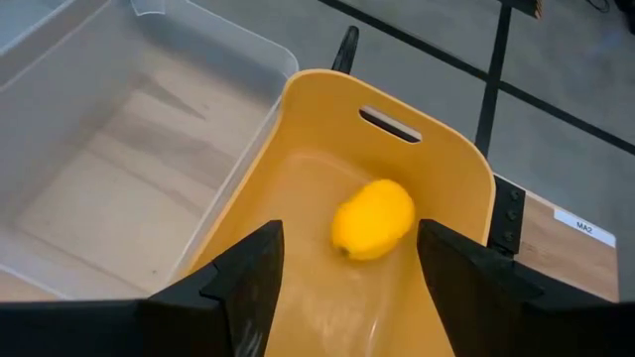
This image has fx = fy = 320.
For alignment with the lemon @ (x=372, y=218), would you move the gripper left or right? Right.
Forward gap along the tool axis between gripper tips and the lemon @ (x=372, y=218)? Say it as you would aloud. Four inches.
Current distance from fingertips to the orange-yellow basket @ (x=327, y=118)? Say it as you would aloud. Five inches.
